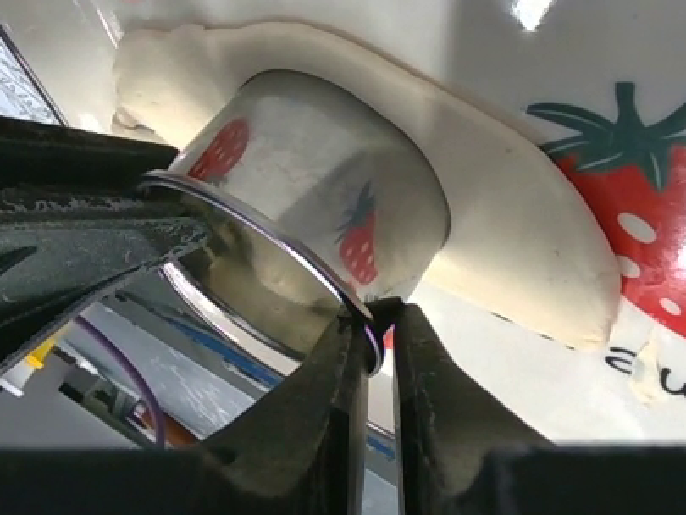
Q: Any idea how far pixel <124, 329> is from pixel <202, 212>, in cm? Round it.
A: about 37 cm
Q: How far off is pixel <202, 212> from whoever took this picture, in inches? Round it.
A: about 6 in
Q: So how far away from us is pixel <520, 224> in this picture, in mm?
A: about 133 mm
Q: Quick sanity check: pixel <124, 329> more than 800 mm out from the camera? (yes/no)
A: no
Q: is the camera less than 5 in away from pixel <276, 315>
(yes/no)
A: no
